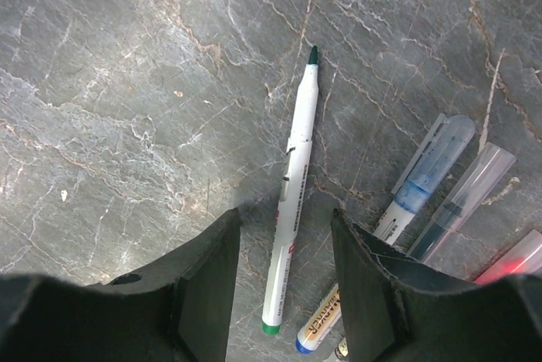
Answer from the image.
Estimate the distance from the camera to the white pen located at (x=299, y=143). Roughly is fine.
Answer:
around 0.13 metres
